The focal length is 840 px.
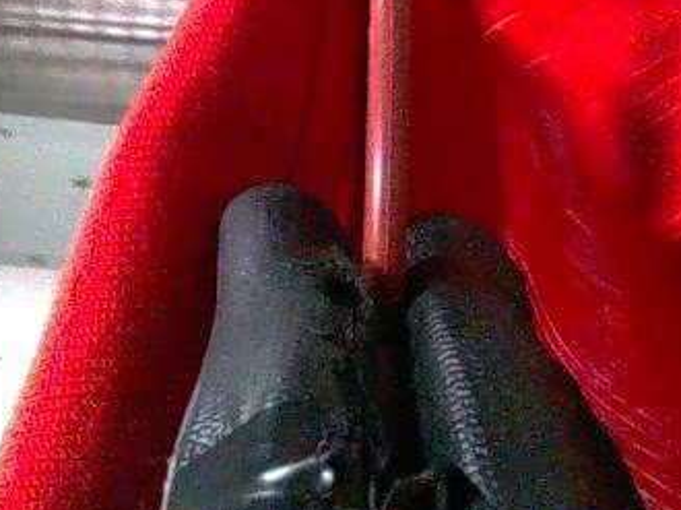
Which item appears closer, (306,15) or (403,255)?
(403,255)

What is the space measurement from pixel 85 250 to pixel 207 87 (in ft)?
0.082

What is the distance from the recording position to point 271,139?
10.4cm

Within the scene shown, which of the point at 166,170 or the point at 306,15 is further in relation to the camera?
the point at 306,15

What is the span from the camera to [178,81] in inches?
3.77

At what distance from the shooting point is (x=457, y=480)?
6.1 cm

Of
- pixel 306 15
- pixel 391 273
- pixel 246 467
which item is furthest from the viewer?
pixel 306 15

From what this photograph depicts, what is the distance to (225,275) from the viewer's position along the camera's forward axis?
0.255 feet

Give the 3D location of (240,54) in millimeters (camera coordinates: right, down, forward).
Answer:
(-13, -25, 102)

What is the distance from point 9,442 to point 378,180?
0.147 ft

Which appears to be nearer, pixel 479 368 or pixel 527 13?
pixel 479 368

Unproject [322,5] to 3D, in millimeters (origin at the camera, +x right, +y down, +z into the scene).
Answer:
(-3, -35, 114)

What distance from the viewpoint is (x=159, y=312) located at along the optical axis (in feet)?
0.284

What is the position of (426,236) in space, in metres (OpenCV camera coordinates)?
(0.009, -0.002, 0.087)

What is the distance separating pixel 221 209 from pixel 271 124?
0.050ft

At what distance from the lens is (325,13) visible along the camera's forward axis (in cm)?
11.5

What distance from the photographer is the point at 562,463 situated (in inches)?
2.40

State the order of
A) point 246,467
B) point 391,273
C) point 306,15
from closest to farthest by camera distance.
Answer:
point 246,467
point 391,273
point 306,15

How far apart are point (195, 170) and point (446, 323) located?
37mm

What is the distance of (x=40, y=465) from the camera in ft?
0.243

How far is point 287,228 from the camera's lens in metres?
0.080

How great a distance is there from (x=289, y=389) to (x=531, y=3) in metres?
0.095

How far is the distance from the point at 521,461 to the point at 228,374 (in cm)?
2.3
